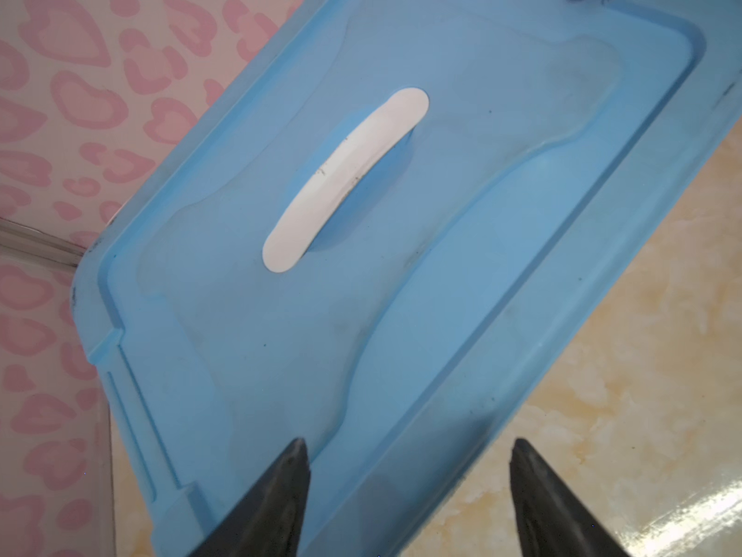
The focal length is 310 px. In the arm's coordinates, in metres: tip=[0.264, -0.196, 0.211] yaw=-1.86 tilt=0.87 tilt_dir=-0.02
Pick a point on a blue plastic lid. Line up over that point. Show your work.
Blue plastic lid: pixel (382, 352)
Where the gripper would land: (418, 450)
Error right in the image ≈ -0.016 m
Error up in the image ≈ 0.033 m
Image right, in the arm's axes = (cos(yaw), sin(yaw)) = (cos(-1.86), sin(-1.86)) = (-0.285, -0.958)
Image up, in the arm's axes = (-sin(yaw), cos(yaw)) = (0.958, -0.285)
Move = error right · image right + error up · image up = -0.016 · (-0.285, -0.958) + 0.033 · (0.958, -0.285) = (0.036, 0.006) m
Target = tip + move = (0.264, -0.196) + (0.036, 0.006) = (0.300, -0.190) m
Length of the move = √(0.036² + 0.006²) = 0.036 m
Lined up before the move (within 0.02 m)? 0.036 ≥ 0.02, so no
